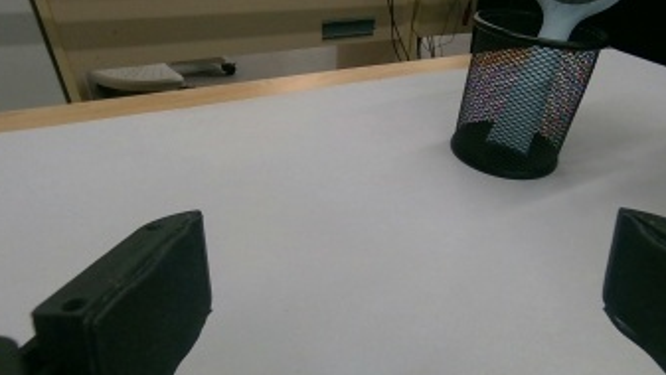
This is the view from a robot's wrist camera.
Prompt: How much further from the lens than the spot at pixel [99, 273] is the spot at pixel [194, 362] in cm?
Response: 10.8 centimetres

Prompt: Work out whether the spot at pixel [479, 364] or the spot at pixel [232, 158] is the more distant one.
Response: The spot at pixel [232, 158]

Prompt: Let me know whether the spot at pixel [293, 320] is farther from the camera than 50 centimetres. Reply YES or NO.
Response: NO

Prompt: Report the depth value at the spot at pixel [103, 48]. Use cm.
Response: 125.8 centimetres

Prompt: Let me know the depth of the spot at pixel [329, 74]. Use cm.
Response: 51.5 centimetres

